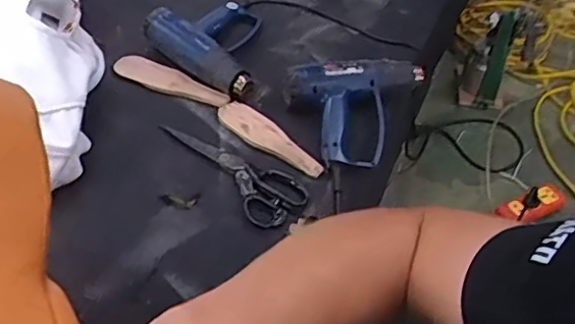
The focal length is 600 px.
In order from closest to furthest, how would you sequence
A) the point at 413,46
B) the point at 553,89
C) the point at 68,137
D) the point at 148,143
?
the point at 68,137
the point at 148,143
the point at 413,46
the point at 553,89

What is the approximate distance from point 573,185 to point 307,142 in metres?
0.65

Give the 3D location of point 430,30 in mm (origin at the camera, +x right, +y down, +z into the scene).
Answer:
(295, -272, 1243)

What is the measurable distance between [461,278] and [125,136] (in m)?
0.69

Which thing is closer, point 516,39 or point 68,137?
point 68,137

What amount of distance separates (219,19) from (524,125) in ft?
2.58

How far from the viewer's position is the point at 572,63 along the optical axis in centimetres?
146.5

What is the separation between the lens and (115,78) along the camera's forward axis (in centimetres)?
106.6

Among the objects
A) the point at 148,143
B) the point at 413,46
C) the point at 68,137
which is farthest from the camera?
the point at 413,46

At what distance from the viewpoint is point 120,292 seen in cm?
79.8

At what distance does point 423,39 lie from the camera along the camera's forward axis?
4.085ft

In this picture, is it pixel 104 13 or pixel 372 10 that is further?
pixel 104 13

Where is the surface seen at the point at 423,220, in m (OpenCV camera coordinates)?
(0.097, 0.042, 0.430)

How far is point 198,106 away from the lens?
1.02 meters

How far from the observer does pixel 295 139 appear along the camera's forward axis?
99.2 cm

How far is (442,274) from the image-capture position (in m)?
0.39

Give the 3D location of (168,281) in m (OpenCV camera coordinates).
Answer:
(-0.158, 0.160, 0.805)

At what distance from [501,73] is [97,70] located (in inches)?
35.11

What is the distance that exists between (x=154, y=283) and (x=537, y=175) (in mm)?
929

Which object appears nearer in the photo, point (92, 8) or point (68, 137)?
point (68, 137)

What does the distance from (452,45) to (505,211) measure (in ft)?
1.33

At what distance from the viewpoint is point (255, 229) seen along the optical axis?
839mm

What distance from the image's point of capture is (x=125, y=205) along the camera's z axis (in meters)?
0.87
